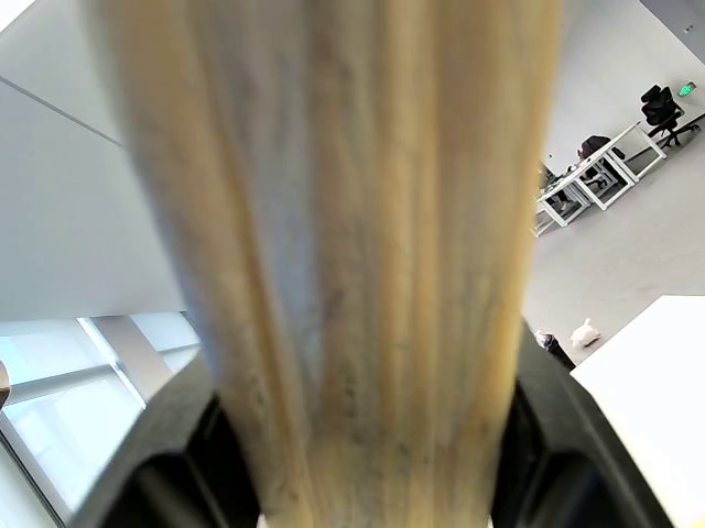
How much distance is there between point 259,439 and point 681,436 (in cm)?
56.6

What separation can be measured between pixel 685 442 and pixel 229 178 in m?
0.58

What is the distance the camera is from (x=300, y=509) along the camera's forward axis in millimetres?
65

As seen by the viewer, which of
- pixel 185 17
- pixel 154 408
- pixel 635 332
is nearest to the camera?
pixel 185 17

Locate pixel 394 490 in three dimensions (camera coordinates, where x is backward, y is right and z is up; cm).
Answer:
(-6.3, 0.6, -3.9)

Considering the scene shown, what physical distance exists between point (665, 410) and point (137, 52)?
644 mm

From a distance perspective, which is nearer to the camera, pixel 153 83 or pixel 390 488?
pixel 153 83

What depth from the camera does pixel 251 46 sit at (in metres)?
0.04

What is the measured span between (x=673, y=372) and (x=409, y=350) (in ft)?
2.16

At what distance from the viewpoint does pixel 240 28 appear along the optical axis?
0.04m

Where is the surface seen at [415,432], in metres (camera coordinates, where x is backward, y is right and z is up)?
(-0.058, 0.009, -0.026)

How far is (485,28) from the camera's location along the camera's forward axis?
1.50 inches

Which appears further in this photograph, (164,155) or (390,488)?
(390,488)

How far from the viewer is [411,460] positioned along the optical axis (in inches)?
2.37

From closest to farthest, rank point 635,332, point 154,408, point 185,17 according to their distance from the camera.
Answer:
point 185,17
point 154,408
point 635,332

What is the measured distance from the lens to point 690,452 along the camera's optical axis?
38.2 cm

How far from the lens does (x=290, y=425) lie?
58 millimetres

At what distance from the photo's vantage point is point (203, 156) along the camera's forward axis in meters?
0.04

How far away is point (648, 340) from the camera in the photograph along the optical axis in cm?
61.4

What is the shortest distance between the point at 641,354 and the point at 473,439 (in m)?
0.72

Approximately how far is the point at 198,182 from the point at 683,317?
81.1 cm

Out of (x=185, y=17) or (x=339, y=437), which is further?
(x=339, y=437)

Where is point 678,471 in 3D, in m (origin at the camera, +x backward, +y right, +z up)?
(-0.375, 0.360, -0.220)
